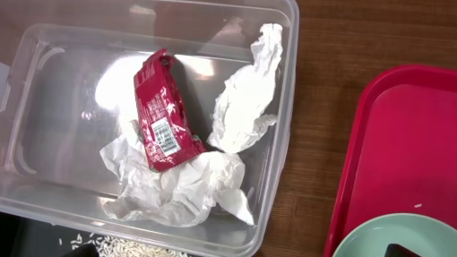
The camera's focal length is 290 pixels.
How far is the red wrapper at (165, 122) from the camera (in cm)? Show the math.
Real span ~ 10.6 cm
Opposite edges: (145, 61), (179, 164)
Apparent span = sqrt((179 - 145)**2 + (164 - 61)**2) = 108 px
Distance = focal length * real span / apparent span = 290 * 10.6 / 108 = 28.5 cm
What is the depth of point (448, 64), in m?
0.28
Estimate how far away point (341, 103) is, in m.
0.29
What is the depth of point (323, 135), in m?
0.29
